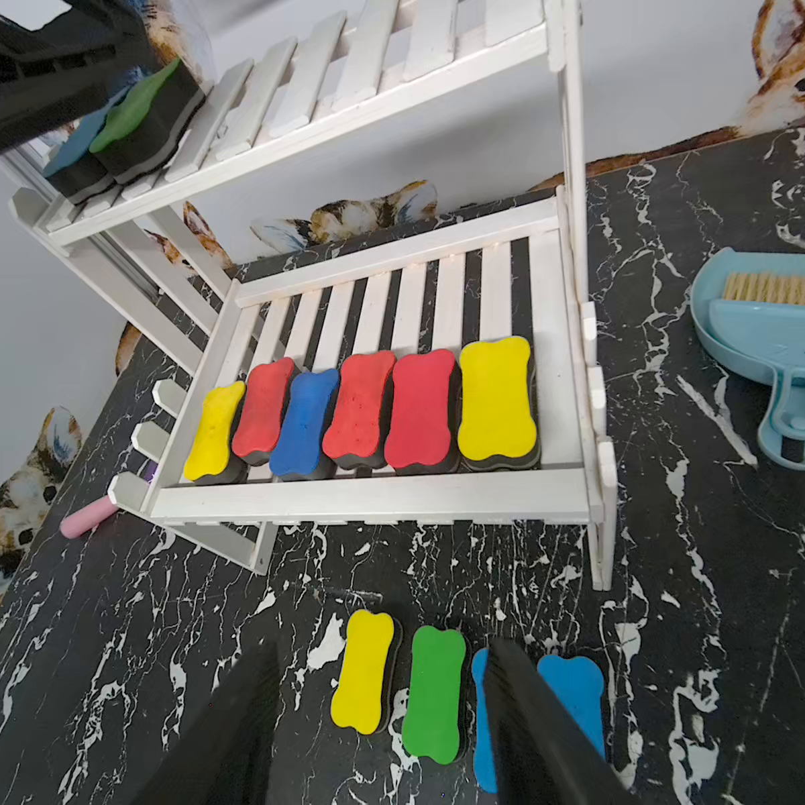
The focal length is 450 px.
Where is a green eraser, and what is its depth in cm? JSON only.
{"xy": [431, 728], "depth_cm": 28.8}
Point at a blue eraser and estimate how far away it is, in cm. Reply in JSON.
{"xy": [296, 462], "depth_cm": 26.7}
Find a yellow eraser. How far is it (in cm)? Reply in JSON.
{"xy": [359, 697], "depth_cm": 31.5}
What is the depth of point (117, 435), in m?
0.635
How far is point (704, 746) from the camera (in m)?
0.249
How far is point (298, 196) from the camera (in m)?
0.652
